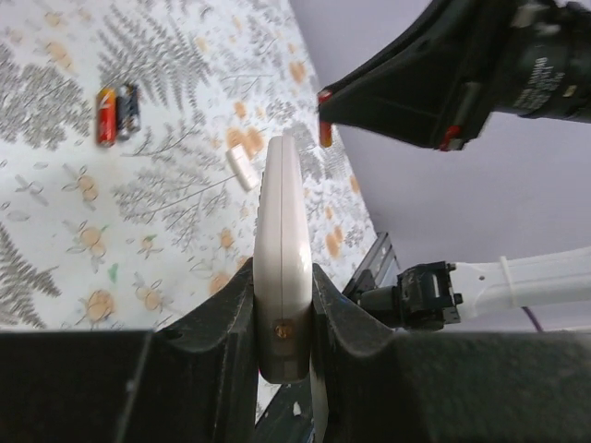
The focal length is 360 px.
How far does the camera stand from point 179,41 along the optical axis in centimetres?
36.6

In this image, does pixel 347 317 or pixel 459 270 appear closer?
pixel 347 317

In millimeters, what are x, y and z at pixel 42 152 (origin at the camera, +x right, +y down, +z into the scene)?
(-150, -44, 218)

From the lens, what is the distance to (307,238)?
109mm

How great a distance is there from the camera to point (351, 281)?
0.58 metres

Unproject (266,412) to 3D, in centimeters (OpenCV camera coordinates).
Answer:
(-2.0, 17.0, 32.7)

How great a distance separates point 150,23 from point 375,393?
389 millimetres

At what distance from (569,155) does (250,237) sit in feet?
1.99

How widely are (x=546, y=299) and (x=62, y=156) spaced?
1.681ft

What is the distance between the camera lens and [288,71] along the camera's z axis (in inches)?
23.47

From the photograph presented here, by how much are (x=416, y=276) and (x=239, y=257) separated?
266 millimetres

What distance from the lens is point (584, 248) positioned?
0.43m

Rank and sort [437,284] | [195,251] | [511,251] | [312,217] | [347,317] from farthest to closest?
[511,251] → [312,217] → [437,284] → [195,251] → [347,317]

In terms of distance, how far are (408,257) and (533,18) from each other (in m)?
0.68

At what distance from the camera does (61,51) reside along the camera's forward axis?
0.814 feet

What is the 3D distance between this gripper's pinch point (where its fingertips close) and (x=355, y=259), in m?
0.48

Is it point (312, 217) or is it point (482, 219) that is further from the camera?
point (482, 219)

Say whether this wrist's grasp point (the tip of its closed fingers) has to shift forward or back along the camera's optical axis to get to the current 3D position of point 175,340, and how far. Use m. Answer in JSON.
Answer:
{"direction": "back", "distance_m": 0.080}

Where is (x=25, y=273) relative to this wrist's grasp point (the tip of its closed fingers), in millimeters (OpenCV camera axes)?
(-140, 8, 43)

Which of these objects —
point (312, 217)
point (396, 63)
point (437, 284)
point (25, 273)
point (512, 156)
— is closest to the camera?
point (25, 273)

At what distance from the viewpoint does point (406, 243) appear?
799 millimetres

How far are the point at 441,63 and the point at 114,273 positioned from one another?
0.789 ft

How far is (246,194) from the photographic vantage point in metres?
0.39

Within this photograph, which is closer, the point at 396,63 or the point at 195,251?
the point at 396,63

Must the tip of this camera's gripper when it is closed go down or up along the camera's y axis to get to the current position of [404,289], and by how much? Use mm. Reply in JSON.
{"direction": "down", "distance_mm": 72}

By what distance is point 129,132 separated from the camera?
0.28 m

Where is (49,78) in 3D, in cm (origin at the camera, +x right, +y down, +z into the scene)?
(-15.7, -9.6, 23.5)
